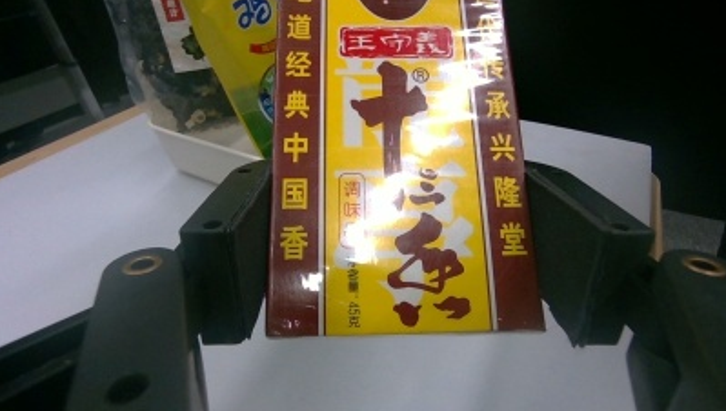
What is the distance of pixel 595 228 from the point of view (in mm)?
62

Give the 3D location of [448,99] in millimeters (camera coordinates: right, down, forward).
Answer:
(20, -24, 90)

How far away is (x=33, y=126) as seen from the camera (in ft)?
4.993

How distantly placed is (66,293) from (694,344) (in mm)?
307

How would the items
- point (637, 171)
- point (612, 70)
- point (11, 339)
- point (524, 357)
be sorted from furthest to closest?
point (612, 70) > point (637, 171) > point (11, 339) > point (524, 357)

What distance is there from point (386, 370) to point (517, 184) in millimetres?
147

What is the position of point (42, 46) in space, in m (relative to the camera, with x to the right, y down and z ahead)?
(-1.166, -0.580, 1.458)

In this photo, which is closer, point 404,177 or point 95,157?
point 404,177

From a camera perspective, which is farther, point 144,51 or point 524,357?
point 144,51

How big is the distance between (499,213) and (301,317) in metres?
0.045

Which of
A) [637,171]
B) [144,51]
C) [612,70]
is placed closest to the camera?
[144,51]

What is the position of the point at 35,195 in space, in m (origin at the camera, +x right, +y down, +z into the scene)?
(-0.278, -0.008, 0.338)

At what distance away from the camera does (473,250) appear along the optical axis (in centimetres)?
7.9

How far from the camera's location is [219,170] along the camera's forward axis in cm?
30.5

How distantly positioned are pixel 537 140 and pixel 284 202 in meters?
0.343

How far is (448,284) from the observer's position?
7.7 centimetres

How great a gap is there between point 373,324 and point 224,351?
0.165 m

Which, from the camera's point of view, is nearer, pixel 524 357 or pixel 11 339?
pixel 524 357

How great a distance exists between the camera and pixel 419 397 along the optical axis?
187 mm

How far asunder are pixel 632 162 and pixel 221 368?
1.153 feet

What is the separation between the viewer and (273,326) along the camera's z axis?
0.075m

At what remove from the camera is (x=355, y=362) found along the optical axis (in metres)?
0.203

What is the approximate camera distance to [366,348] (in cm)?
20.9
